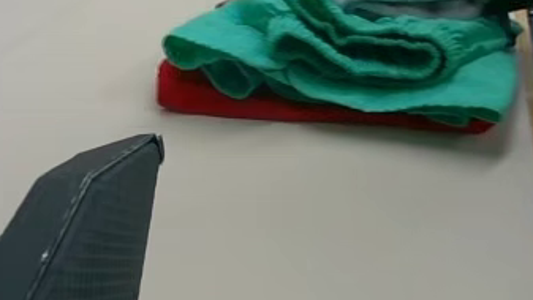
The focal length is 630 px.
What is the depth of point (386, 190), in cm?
33.3
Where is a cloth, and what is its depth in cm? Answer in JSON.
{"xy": [280, 38], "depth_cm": 37.8}
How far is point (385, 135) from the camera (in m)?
0.39
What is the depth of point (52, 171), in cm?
8.0
